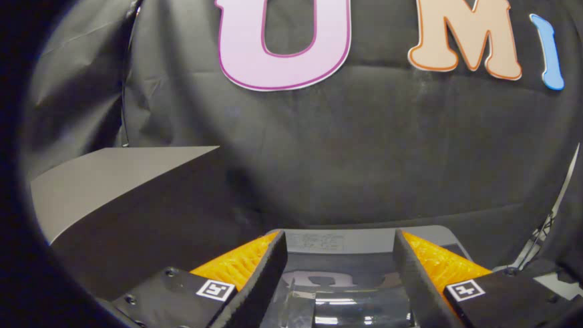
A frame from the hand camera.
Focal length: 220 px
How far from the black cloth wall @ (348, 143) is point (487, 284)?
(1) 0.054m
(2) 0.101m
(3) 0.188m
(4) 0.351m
(4)

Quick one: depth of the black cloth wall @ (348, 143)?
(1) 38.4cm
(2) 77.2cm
(1)

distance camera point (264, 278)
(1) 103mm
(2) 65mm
(1)

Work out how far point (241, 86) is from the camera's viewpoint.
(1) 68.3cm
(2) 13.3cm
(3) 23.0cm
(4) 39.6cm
(4)

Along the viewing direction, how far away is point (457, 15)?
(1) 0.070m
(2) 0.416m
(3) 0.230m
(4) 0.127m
(3)

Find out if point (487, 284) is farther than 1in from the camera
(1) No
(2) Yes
(2)

